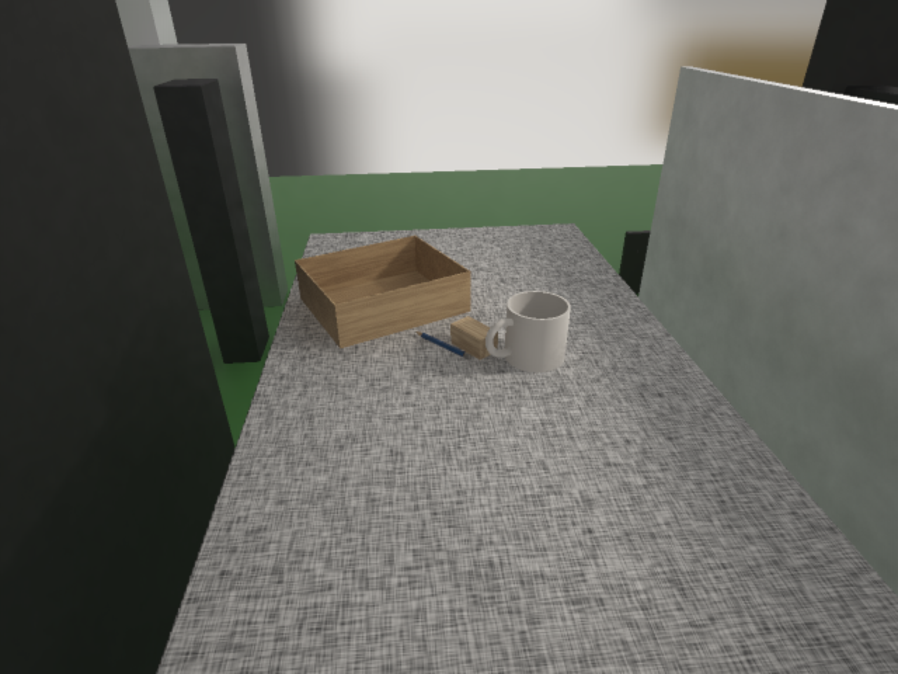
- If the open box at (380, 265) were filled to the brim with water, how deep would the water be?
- 6.5 cm
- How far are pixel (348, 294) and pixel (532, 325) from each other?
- 35.7 cm
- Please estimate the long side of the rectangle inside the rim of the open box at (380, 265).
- 20.8 cm
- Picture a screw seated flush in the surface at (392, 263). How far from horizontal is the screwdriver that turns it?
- 0 deg
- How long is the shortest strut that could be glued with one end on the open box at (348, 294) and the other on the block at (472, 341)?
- 6.0 cm
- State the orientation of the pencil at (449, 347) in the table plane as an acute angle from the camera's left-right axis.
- 42 deg
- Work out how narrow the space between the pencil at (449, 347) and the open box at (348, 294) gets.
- 1.7 cm
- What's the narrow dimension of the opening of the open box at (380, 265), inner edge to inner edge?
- 17.6 cm
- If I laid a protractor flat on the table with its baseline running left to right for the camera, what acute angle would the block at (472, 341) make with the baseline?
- 49 deg
